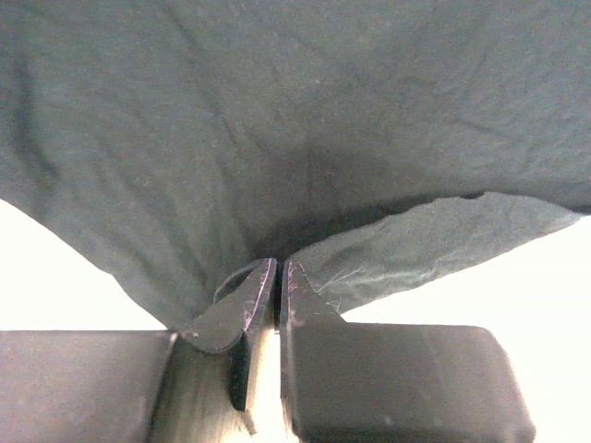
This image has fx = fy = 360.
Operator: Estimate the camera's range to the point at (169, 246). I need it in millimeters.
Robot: Depth: 233 mm.
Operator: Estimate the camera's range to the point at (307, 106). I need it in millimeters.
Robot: Depth: 217 mm.
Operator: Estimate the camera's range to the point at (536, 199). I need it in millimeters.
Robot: Depth: 260 mm.
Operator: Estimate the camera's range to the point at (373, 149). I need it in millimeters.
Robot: Depth: 233 mm.
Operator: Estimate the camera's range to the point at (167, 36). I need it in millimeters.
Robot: Depth: 193 mm.
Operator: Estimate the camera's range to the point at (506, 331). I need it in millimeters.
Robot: Depth: 308 mm.
